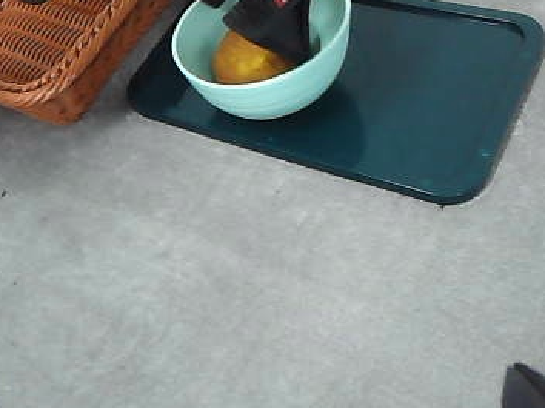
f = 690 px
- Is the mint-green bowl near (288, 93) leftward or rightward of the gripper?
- right
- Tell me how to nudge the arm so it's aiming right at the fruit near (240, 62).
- left 5 mm, up 5 mm
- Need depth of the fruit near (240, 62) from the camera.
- 456 mm
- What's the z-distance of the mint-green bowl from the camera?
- 427 mm
